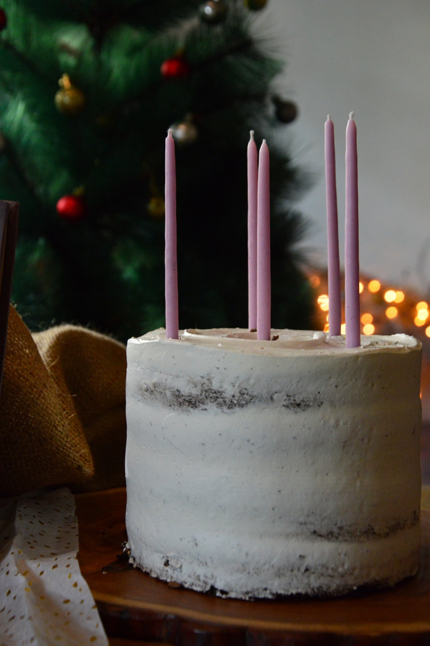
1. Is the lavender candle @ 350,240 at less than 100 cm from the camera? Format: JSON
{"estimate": true}
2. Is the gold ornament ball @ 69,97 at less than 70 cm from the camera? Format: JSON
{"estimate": false}
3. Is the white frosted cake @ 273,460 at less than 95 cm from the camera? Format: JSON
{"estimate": true}
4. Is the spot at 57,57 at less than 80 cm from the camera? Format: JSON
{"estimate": false}
